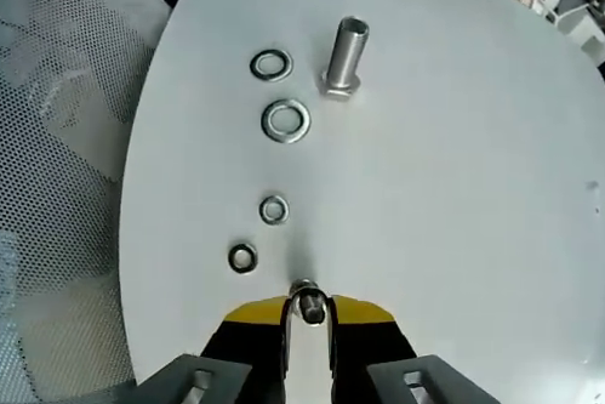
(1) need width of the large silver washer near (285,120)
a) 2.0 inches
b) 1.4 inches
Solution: b
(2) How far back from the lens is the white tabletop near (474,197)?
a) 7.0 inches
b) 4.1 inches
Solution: a
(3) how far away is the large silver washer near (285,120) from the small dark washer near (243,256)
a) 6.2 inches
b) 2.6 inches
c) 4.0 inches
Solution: c
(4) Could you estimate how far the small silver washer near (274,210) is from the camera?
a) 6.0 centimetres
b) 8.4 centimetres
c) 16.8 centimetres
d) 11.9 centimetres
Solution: c
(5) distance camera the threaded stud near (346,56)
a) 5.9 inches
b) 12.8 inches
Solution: a
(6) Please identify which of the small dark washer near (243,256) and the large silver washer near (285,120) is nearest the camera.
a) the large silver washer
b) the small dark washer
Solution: b
